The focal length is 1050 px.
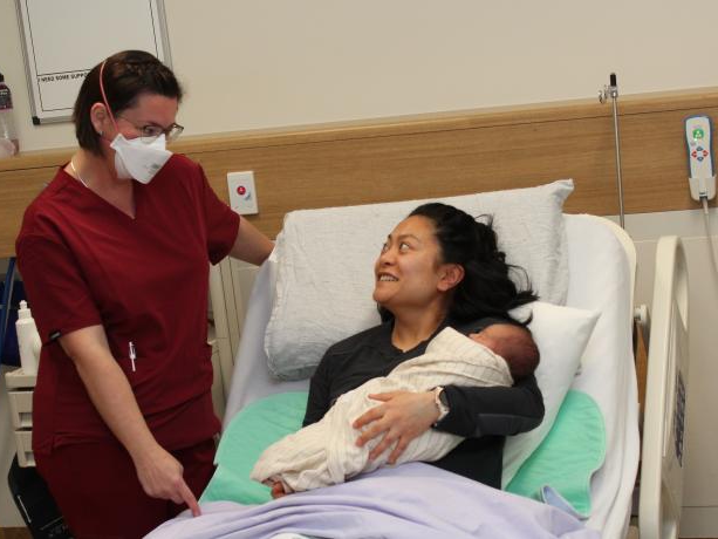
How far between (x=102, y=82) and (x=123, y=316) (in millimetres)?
458

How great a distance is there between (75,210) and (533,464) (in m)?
1.01

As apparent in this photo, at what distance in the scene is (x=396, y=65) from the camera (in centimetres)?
289

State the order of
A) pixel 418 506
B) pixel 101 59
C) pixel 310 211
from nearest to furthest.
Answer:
1. pixel 418 506
2. pixel 310 211
3. pixel 101 59

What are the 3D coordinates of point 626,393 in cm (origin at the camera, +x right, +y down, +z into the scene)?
(54, 25, 214)

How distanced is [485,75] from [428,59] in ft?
0.53

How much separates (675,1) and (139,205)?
150cm

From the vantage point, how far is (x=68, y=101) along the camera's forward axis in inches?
121

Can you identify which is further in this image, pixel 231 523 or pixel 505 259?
pixel 505 259

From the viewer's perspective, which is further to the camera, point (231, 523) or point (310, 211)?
point (310, 211)

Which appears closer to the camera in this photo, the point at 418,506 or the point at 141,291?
the point at 418,506

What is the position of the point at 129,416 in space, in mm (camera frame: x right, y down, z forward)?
(-434, 278, 1981)

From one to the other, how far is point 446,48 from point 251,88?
561mm

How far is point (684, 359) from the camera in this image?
2455mm

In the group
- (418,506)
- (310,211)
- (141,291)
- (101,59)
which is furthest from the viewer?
(101,59)

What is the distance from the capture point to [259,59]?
2952 millimetres

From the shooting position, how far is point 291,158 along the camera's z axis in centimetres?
281

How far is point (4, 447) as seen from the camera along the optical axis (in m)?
3.27

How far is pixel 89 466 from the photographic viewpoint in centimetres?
213

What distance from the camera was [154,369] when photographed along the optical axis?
212cm

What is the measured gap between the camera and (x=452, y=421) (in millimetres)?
1869

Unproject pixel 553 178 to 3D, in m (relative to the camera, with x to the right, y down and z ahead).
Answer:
(0.50, -0.23, 2.71)

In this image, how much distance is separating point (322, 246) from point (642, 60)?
3.38ft
